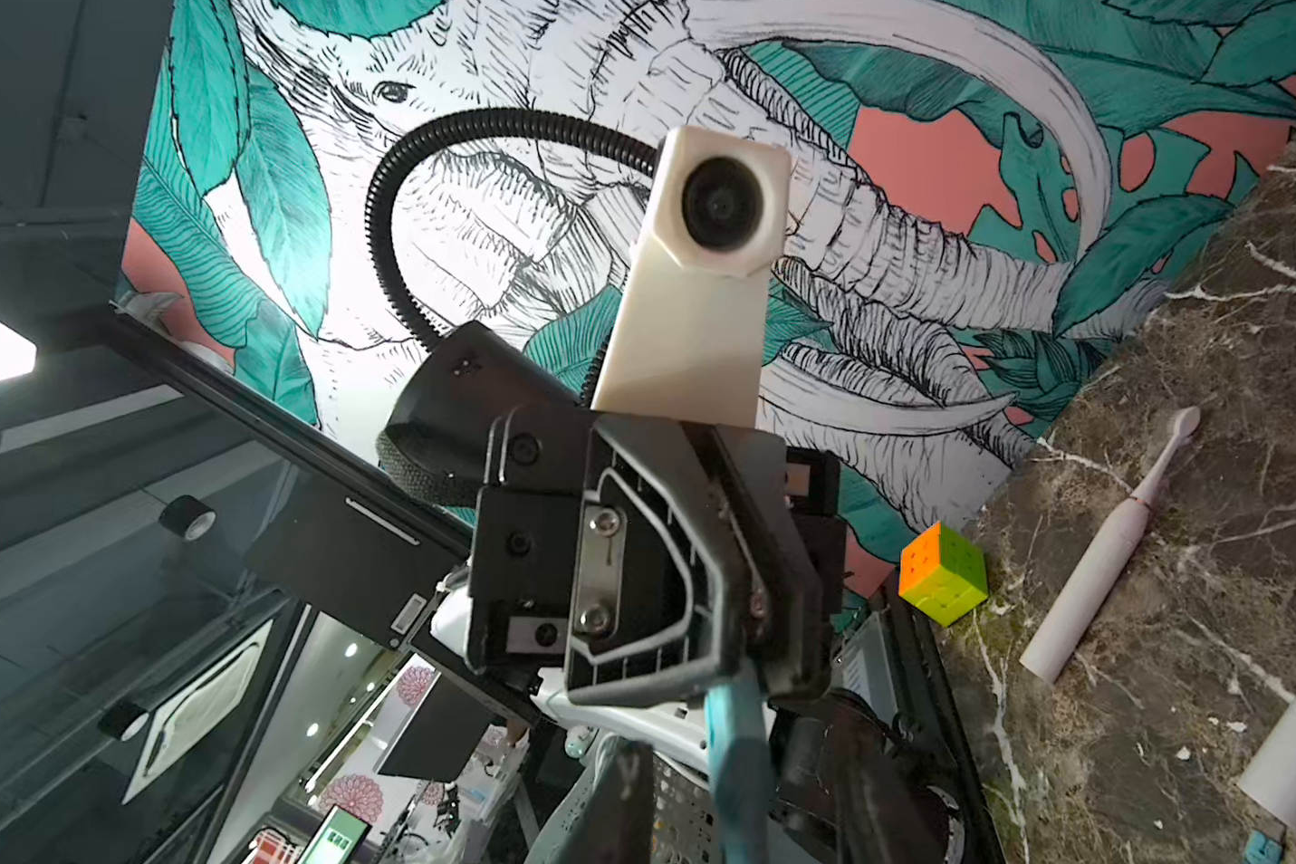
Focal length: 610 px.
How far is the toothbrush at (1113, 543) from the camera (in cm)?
40.9
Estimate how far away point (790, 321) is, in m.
0.639
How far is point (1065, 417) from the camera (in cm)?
58.3
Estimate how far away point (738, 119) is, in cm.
58.0
